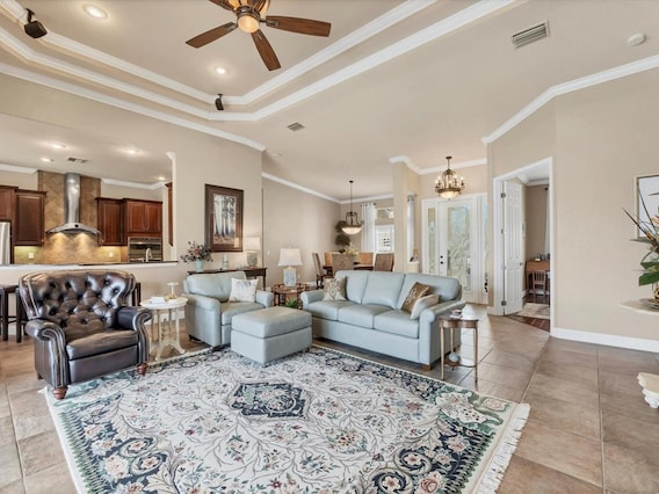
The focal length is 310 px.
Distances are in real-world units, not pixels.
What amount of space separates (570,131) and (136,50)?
5542 millimetres

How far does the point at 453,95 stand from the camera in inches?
166

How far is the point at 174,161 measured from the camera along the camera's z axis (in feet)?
17.3

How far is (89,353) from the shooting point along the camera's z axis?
278 centimetres

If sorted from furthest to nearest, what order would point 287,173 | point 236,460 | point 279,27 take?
1. point 287,173
2. point 279,27
3. point 236,460

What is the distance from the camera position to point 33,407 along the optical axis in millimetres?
2504

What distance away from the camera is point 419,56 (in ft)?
11.2

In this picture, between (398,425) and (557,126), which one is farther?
(557,126)

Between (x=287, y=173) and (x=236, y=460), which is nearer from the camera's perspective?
(x=236, y=460)

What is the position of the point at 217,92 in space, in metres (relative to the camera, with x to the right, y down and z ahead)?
(-1.67, -2.33, 4.70)

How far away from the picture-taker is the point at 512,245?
5761 mm

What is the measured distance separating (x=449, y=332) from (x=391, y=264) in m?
4.14

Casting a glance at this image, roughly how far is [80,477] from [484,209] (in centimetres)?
737

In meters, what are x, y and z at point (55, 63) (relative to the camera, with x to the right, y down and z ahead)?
(-3.29, -2.21, 3.80)

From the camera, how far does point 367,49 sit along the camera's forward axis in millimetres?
3487

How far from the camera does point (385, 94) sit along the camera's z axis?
4.23 meters

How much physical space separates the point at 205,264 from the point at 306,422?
4.08m

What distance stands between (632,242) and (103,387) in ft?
19.4

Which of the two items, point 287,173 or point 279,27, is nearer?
point 279,27

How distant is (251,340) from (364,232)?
789cm

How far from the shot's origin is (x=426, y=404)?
2.45 m

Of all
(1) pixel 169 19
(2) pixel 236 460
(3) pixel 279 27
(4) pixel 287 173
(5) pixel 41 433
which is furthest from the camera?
(4) pixel 287 173

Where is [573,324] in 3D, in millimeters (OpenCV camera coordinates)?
(3259, 1027, 4091)
